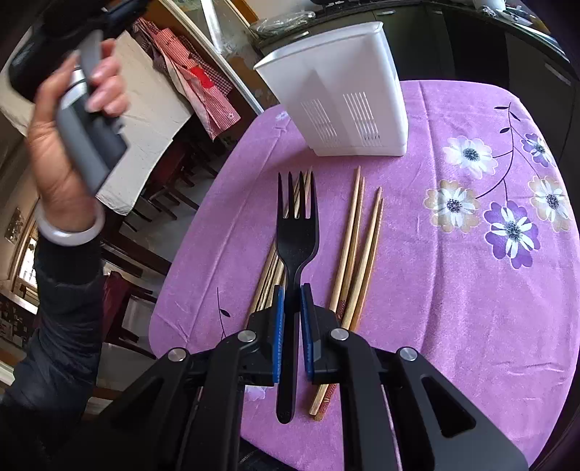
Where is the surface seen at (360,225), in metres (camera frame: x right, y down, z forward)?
(0.076, -0.015, 0.226)

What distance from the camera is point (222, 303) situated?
0.882 feet

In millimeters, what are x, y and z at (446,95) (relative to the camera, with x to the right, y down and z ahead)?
(266, -241, 243)

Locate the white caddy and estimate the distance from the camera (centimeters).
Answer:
(336,90), 19.5 centimeters

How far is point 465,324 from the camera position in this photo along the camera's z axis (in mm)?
131

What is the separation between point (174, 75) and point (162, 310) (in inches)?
46.76

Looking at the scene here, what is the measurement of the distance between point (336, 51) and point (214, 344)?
346 millimetres

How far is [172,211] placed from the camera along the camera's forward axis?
6.946 feet

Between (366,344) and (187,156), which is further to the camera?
(187,156)

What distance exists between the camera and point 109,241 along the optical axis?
1031 mm

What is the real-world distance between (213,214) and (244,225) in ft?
0.297

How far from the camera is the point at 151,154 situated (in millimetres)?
823

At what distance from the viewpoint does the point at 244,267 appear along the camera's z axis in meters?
0.279

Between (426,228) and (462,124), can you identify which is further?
(462,124)

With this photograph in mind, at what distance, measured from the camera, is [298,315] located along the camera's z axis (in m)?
0.111

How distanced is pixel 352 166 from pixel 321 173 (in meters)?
0.044

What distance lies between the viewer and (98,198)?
613mm

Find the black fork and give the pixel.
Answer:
(296,232)

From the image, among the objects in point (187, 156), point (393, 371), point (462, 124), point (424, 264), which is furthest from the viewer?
point (187, 156)
